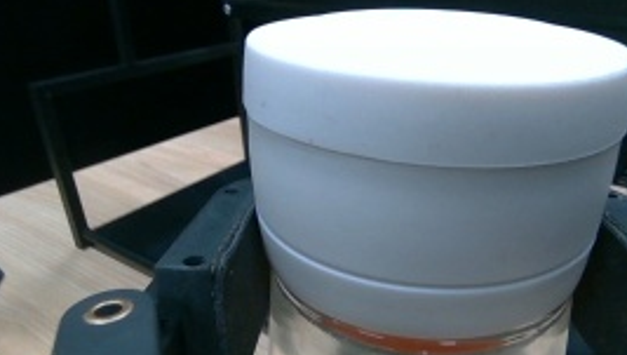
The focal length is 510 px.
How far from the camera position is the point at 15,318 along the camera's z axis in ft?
1.228

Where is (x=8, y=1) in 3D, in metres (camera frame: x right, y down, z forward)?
(-0.566, -0.330, 1.018)

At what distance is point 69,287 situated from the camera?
15.83 inches

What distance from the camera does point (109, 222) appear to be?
48.7cm

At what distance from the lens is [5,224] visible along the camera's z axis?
496 mm

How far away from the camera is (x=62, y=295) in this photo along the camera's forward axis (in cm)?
39.5

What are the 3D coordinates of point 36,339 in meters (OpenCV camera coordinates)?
(-0.179, 0.105, 0.353)

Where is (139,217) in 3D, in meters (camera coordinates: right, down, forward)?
(-0.150, 0.035, 0.466)

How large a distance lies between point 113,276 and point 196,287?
36.9 centimetres

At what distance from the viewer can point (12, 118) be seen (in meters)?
1.060

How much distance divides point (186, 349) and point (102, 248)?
0.399 meters

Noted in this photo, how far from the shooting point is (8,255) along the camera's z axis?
1.474 feet

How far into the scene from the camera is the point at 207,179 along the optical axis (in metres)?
0.530

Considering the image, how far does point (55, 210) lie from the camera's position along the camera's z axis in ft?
1.688
